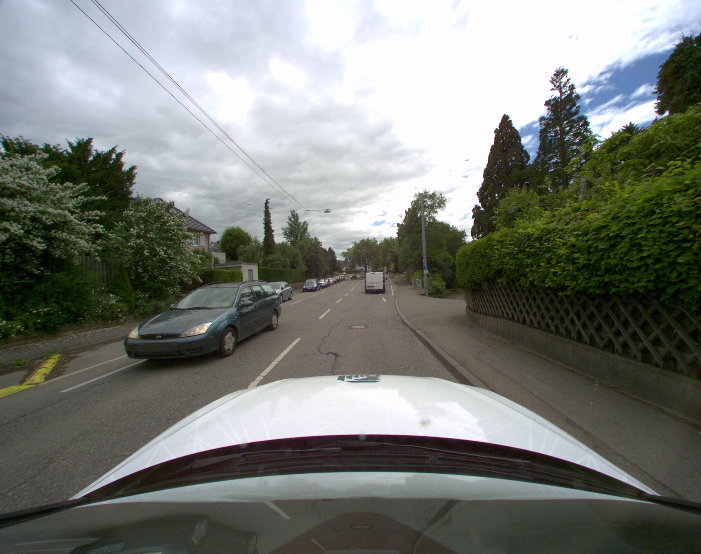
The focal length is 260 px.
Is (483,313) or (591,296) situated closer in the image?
(591,296)

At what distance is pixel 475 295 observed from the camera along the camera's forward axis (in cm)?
712

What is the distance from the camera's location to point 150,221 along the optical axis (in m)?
12.2

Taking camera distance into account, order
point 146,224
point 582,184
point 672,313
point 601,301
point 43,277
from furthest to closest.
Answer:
point 146,224 → point 43,277 → point 582,184 → point 601,301 → point 672,313

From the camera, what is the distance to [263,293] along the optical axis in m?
7.69

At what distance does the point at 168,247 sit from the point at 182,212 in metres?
1.67

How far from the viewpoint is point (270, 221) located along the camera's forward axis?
34608 millimetres

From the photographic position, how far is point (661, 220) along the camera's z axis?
7.58ft

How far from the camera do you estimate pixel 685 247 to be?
2230 mm

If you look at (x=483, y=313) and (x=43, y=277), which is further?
(x=43, y=277)

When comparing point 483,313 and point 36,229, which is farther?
point 36,229

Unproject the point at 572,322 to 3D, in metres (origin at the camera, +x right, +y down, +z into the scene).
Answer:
(3.06, 0.65, 3.70)

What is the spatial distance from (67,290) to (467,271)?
39.2 feet

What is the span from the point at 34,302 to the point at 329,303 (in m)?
10.5

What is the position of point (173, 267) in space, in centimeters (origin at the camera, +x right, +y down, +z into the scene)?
(-831, -35, 1196)

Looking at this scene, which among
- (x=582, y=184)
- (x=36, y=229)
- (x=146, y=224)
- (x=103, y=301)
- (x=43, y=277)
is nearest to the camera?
(x=582, y=184)

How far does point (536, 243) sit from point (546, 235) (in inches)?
11.0

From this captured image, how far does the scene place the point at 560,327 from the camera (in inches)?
154

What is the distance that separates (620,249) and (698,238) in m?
0.64

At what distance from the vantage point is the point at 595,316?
3.32 metres

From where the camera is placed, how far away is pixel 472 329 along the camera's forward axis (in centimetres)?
642

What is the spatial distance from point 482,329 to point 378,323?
311cm

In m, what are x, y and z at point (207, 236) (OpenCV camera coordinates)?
(-19.48, -5.03, 34.63)
